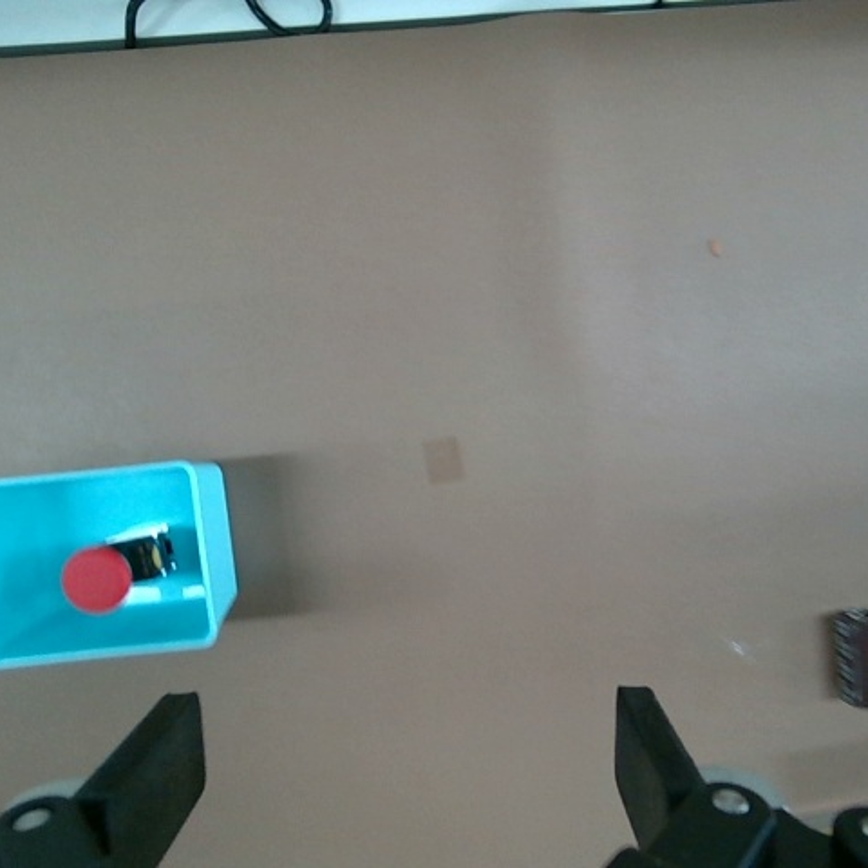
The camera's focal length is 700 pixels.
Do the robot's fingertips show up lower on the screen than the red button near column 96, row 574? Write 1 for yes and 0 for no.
1.
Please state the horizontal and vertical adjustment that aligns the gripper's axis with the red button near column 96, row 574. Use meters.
Left: 0.194 meters, then down: 0.032 meters.
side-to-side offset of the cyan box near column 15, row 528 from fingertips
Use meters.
Left: 0.273 meters.
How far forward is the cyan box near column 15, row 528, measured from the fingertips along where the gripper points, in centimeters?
Roughly 27.9 centimeters.
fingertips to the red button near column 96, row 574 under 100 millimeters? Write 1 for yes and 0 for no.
0
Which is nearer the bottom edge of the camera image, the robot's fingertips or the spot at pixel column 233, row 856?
The spot at pixel column 233, row 856.
